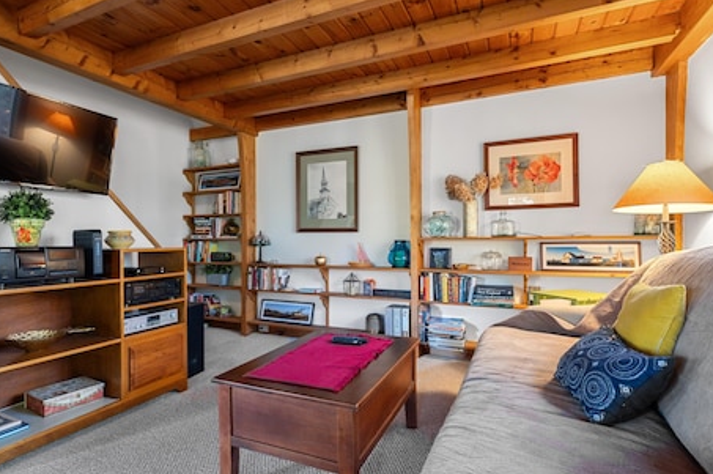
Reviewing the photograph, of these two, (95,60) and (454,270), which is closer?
(95,60)

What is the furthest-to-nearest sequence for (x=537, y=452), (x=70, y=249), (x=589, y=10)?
(x=589, y=10), (x=70, y=249), (x=537, y=452)

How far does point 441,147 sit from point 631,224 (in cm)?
156

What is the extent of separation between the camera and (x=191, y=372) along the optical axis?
2895mm

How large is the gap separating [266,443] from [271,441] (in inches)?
0.9

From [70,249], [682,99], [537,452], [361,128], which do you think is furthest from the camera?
[361,128]

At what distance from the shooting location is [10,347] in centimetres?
200

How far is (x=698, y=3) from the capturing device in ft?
8.38

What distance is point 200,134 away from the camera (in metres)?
4.44

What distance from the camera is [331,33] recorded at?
2.87 m

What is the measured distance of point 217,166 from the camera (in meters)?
4.27

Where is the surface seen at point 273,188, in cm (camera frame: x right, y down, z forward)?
(-93, -53, 435)

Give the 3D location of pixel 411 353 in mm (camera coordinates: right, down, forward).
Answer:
(265, 596, 2122)

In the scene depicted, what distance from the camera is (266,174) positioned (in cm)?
436

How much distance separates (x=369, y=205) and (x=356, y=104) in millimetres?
985

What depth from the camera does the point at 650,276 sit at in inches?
78.7

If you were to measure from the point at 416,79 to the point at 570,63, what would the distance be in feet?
3.87

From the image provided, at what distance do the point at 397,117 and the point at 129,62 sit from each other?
232cm

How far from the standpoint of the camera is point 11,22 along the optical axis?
2.23 meters

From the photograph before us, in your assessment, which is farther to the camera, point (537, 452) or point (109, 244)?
point (109, 244)

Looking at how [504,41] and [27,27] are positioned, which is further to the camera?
[504,41]

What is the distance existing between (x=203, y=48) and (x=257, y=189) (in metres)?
1.94

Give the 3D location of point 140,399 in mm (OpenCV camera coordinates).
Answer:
(-1323, 990, 2324)
